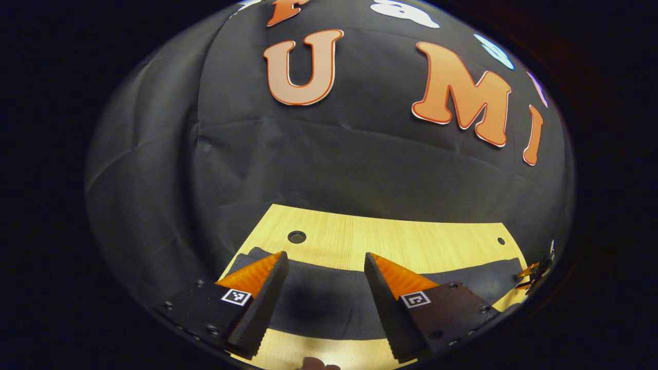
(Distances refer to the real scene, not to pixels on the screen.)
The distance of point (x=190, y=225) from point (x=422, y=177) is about 881 mm.
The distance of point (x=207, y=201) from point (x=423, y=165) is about 819 mm.
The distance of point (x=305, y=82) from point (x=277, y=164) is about 307 mm.
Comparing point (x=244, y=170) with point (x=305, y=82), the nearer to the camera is point (x=305, y=82).
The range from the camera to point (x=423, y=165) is 409 mm.
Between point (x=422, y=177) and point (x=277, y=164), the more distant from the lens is point (x=277, y=164).
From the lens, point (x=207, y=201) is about 569 mm away.
